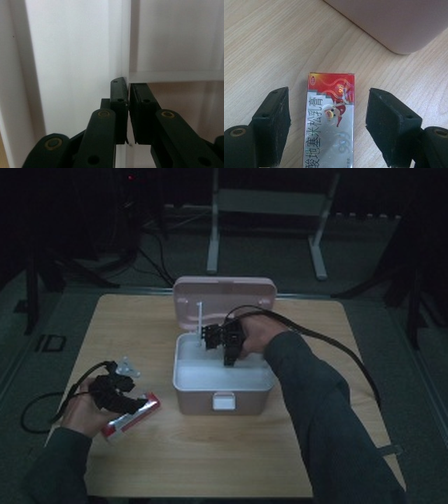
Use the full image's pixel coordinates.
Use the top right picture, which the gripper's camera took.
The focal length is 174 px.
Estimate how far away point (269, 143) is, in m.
0.08
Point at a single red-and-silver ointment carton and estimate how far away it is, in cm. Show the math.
Location: (329, 135)
Edges: (305, 131), (353, 133)
Size in pixels = √((353 - 305)² + (133 - 131)²) = 48 px
Real size ≈ 3.8 cm
Distance = focal length × real size / size in pixels = 174 × 3.8 / 48 = 13.8 cm
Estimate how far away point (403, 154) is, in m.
0.08
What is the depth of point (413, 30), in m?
0.13
